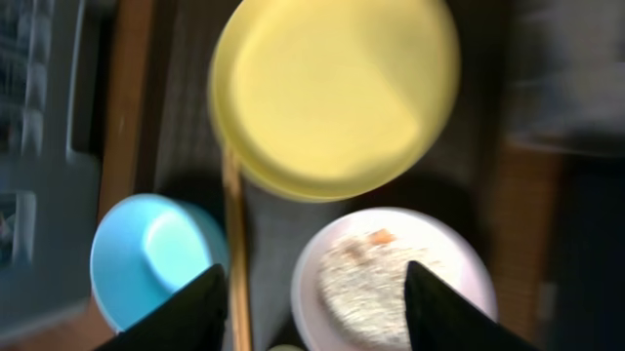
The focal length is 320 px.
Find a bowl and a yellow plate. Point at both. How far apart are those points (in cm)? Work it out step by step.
Bowl: pixel (402, 220), depth ≈ 22.7 cm
Yellow plate: pixel (335, 69), depth ≈ 25.2 cm
Gap in the image plane ≈ 12.6 cm
Depth gap = 25.2 - 22.7 = 2.5 cm
Distance = sqrt(gap in the image plane^2 + depth gap^2) = sqrt(12.6^2 + 2.5^2) = 12.8 cm
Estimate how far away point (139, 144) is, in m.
0.309
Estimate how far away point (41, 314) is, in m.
0.287
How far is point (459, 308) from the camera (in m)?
0.065
